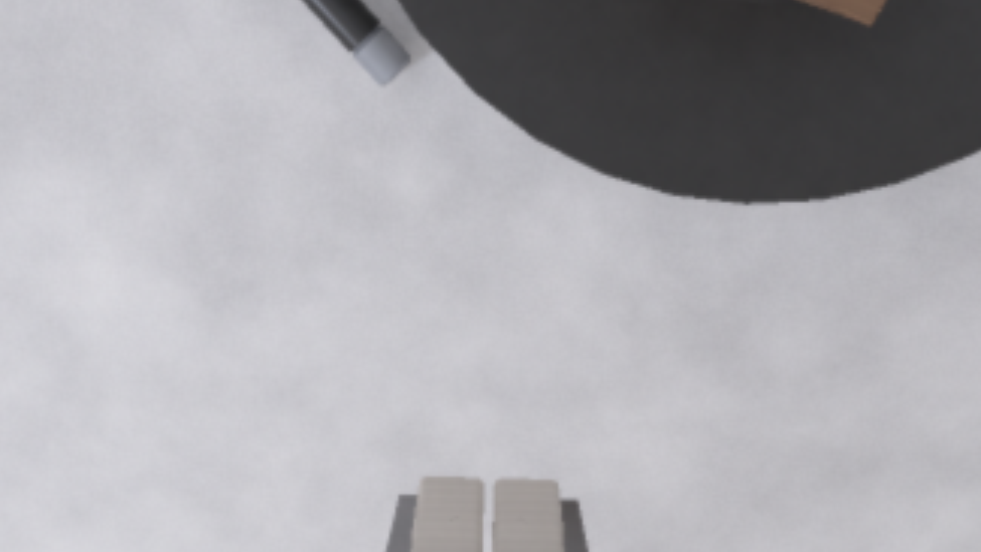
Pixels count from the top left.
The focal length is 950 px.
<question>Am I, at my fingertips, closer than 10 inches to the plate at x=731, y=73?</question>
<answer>Yep.</answer>
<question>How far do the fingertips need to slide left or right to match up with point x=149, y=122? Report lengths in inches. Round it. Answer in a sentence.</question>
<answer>The off-center distance of point x=149, y=122 from the gripper centerline is 3 inches to the left.</answer>
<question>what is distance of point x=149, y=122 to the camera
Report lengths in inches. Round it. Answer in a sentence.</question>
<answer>In this image, the depth of point x=149, y=122 is roughly 9 inches.</answer>
